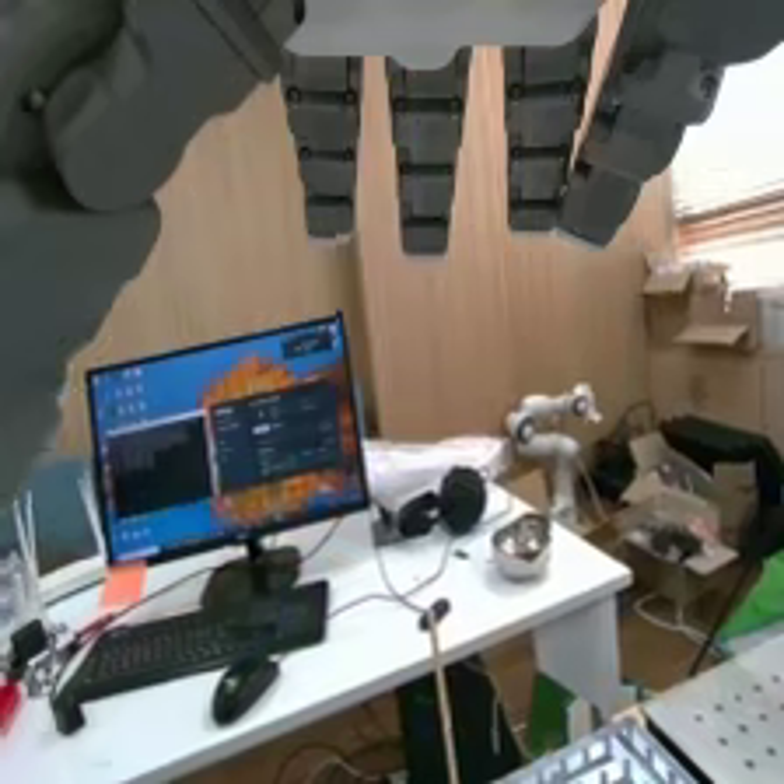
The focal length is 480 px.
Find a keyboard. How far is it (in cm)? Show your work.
Position in the image: (120, 659)
Edges: (78, 670), (323, 612)
Span in pixels = √((323 - 78)² + (670 - 612)²) = 252 px
True span ≈ 43.6 cm
Depth = focal length × true span / span in pixels = 480 × 43.6 / 252 = 83.0 cm
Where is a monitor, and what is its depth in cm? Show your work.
Position in the image: (239, 439)
Edges: (94, 470), (355, 416)
Span in pixels = √((355 - 94)² + (470 - 416)²) = 267 px
True span ≈ 54.7 cm
Depth = focal length × true span / span in pixels = 480 × 54.7 / 267 = 98.3 cm
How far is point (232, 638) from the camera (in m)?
0.837
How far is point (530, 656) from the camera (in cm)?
195.3
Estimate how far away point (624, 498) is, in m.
2.404
